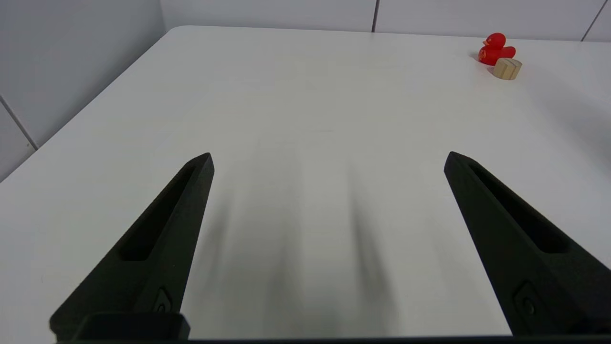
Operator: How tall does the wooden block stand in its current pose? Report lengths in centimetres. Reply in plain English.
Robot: The wooden block rises 2.2 centimetres from the work surface.
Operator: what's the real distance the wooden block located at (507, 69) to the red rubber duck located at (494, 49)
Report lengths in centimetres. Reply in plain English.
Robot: The distance from the wooden block located at (507, 69) to the red rubber duck located at (494, 49) is 5.5 centimetres.
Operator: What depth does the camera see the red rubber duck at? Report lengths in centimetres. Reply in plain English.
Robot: The red rubber duck is at a depth of 46.9 centimetres.
